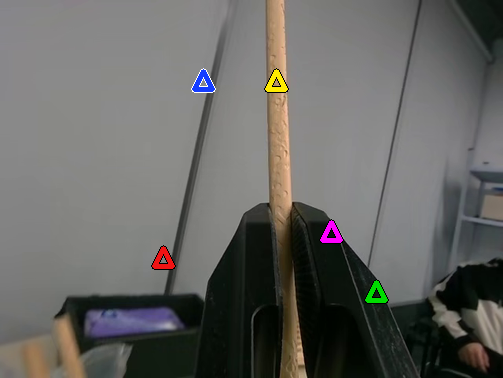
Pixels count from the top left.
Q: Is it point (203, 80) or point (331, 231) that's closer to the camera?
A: It's point (331, 231).
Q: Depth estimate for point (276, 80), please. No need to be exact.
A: Roughly 98mm from the viewpoint.
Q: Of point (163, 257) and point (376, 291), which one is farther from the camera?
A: I'd go with point (163, 257).
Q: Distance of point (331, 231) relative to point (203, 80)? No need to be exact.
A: I'd say 860mm.
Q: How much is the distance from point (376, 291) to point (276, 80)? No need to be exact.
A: 68mm
